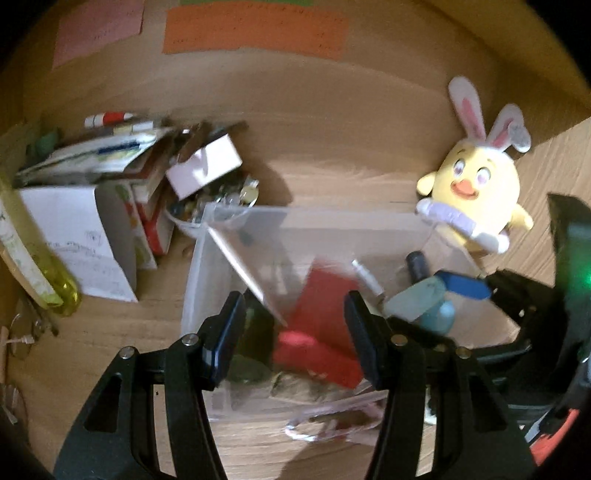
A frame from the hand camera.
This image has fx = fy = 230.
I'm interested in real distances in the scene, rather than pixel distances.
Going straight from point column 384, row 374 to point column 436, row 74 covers 37.5cm.
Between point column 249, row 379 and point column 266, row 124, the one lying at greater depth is point column 266, row 124.
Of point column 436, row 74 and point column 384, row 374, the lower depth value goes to point column 384, row 374.
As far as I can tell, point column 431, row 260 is 24.6cm from the camera.
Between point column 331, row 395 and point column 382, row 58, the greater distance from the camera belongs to point column 382, row 58.
